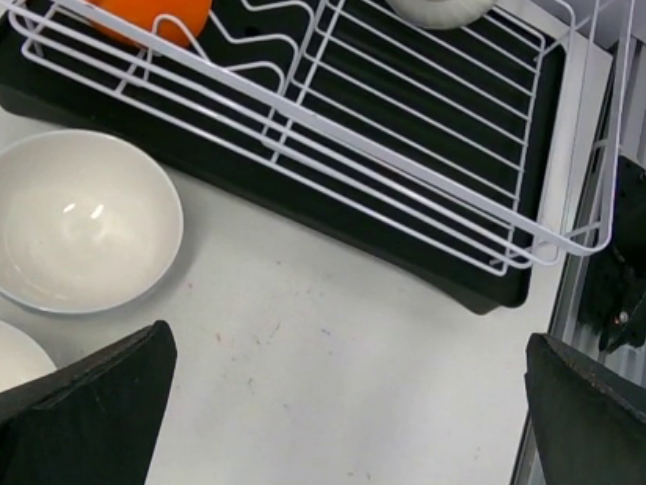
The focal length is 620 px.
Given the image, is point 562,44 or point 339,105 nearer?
point 339,105

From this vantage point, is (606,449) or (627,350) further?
(627,350)

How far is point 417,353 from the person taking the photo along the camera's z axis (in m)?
0.472

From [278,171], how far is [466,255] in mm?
151

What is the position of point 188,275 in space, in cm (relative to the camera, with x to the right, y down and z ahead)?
(-9.4, 2.4, 44.2)

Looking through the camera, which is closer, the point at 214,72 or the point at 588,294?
the point at 214,72

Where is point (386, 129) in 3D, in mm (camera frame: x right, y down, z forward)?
(49, -86, 471)

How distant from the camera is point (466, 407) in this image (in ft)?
1.535

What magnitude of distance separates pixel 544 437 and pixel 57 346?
1.137ft

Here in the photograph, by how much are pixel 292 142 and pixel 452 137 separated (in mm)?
137

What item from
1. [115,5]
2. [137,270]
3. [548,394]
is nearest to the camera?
[548,394]

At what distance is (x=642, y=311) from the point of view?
542 mm

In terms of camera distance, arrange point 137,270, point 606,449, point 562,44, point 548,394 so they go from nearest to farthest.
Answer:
point 606,449 < point 548,394 < point 137,270 < point 562,44

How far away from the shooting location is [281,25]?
478mm

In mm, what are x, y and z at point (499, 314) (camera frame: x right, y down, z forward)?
(150, 61, 509)

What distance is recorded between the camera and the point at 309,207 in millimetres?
439

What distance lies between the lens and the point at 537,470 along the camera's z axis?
465mm

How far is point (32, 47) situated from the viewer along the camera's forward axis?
1.367ft

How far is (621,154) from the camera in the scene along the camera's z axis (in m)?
0.630

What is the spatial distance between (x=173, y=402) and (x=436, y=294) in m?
0.222

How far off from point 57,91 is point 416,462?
353 millimetres

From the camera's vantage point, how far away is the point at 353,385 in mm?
447

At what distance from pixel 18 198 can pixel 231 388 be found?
0.178 meters
